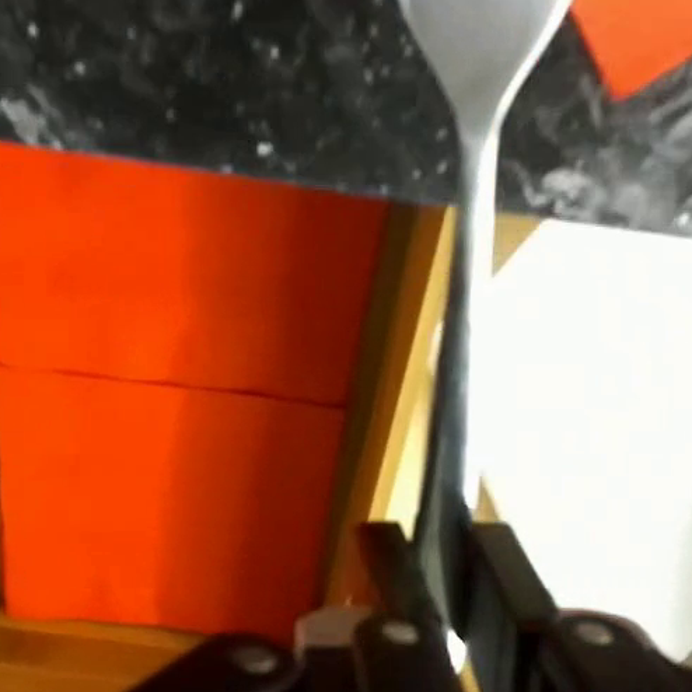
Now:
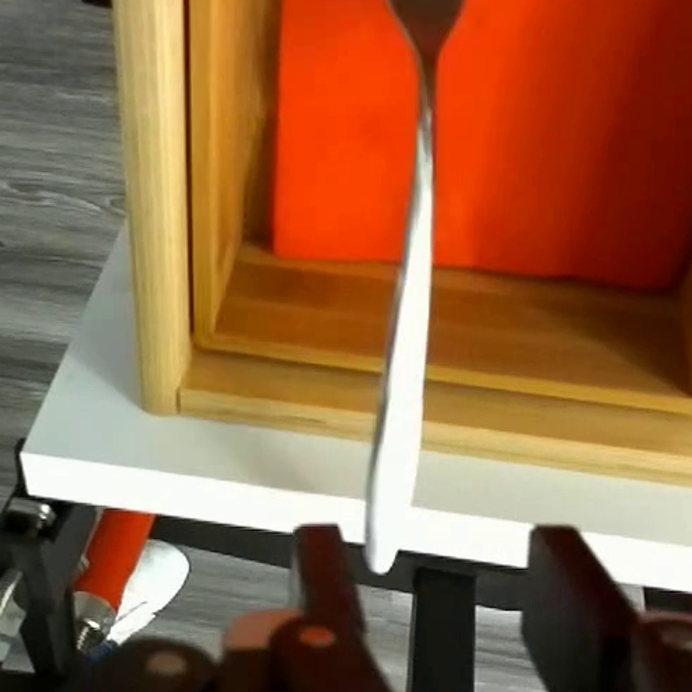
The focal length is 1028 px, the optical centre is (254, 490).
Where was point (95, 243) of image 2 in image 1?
out of view
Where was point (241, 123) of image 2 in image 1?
out of view
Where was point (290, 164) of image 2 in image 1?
[15, 559]
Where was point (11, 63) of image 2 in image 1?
out of view
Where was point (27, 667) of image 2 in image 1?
out of view
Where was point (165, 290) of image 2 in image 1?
out of view
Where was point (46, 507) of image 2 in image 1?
out of view
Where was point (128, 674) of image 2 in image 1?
on the gripper
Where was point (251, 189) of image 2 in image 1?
out of view
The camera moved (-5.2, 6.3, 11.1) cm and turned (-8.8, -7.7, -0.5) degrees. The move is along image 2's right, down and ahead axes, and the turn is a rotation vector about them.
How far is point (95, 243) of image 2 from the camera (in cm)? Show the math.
Same point in image 1: out of view, so can't triangulate
Depth by eye ≈ 127.2 cm
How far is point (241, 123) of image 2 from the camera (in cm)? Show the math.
Same point in image 1: out of view, so can't triangulate
Depth by eye ≈ 30.5 cm
